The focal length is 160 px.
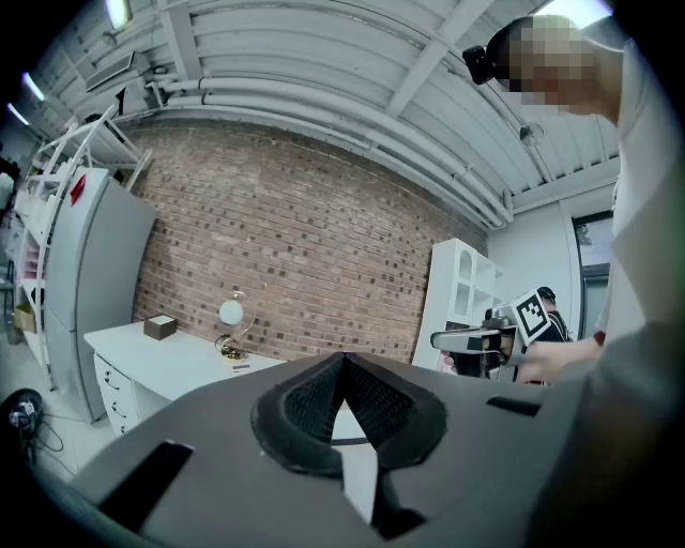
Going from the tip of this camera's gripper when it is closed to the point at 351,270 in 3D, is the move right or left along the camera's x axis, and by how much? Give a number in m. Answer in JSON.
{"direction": "right", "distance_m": 0.054}

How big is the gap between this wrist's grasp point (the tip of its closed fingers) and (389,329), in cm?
124.6

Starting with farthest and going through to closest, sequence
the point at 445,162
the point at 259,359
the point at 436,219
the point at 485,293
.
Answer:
1. the point at 436,219
2. the point at 485,293
3. the point at 445,162
4. the point at 259,359

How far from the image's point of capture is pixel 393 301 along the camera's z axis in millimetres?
1260

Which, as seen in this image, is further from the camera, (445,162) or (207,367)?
(445,162)

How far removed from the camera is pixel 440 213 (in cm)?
153.2

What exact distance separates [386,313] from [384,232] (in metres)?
0.658

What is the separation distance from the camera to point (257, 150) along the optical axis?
1051 millimetres

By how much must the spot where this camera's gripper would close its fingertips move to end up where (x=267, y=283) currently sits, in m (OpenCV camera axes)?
(-0.515, 0.025, 0.902)

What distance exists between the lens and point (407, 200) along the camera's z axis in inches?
55.44

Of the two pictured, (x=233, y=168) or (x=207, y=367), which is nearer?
(x=207, y=367)

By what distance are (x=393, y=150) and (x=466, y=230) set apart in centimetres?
129.7

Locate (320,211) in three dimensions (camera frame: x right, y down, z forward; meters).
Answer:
(-0.170, -0.450, 1.158)

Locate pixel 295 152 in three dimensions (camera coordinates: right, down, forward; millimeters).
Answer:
(-396, -998, 1143)

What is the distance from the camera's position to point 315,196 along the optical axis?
115.7cm

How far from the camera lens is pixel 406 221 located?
1.376 m

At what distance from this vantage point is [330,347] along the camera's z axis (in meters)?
1.087

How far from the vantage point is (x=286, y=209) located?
1.088m

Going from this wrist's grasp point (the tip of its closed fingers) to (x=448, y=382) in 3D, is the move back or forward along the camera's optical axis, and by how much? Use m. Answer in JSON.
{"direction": "back", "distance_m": 0.051}

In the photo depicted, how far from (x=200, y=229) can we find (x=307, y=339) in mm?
1092

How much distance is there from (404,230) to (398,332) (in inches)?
34.64

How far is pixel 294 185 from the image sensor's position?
1.119 meters

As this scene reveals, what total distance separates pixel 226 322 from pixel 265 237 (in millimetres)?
602

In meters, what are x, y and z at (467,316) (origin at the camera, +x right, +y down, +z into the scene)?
(0.997, 0.363, 1.085)

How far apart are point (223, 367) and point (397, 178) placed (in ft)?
6.517

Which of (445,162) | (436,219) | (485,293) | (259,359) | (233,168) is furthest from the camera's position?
(436,219)

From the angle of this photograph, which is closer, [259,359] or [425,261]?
[259,359]
